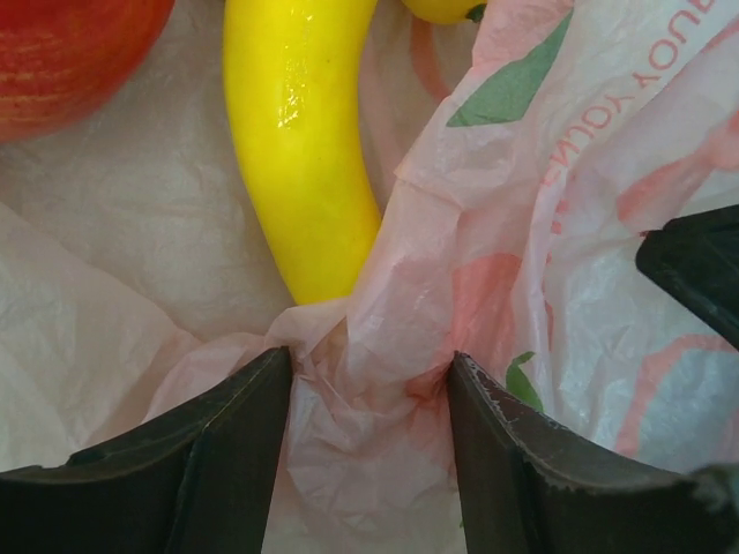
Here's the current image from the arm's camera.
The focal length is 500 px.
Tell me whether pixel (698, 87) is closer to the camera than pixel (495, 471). No.
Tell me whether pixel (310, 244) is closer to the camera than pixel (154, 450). No.
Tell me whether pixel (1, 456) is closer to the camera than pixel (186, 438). No.
